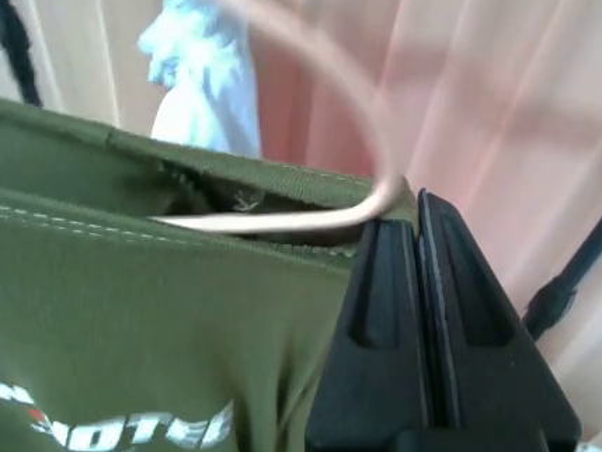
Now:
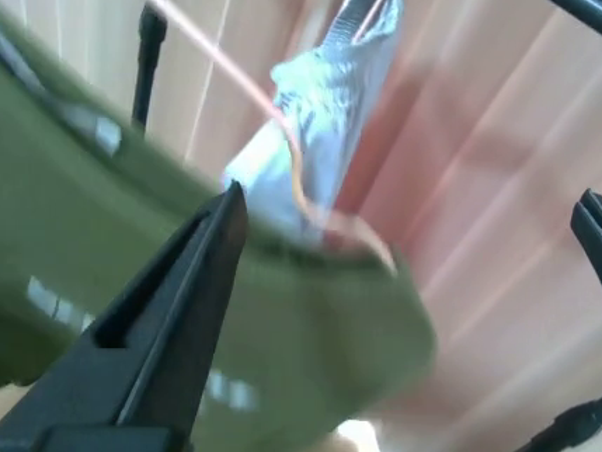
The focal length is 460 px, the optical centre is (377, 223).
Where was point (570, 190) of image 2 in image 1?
[499, 79]
